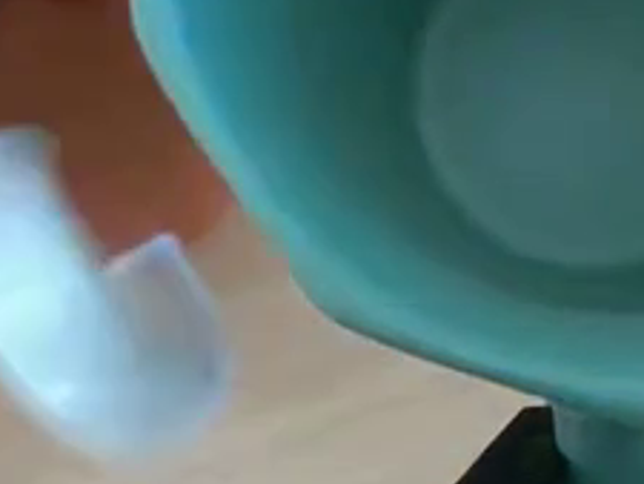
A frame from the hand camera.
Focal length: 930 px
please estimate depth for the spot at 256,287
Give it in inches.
8.1 inches

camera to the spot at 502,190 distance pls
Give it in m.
0.129 meters

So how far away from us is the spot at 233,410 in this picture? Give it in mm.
201 millimeters

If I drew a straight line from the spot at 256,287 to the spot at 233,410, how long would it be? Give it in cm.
2.6 centimeters

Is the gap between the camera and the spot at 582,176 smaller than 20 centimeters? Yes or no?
yes

